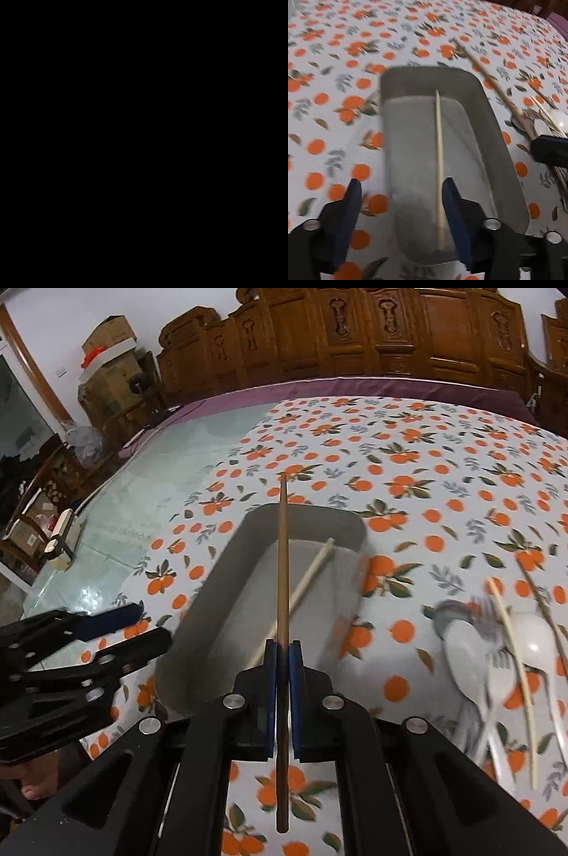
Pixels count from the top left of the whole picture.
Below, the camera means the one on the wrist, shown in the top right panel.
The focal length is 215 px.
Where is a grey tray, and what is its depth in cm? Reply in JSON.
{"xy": [486, 116], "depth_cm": 23.2}
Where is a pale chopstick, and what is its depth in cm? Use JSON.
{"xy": [439, 168], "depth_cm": 23.2}
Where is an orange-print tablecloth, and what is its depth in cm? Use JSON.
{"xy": [319, 109], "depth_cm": 26.7}
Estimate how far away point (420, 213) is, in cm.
20.3
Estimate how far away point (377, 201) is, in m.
0.208
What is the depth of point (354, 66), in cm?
31.9
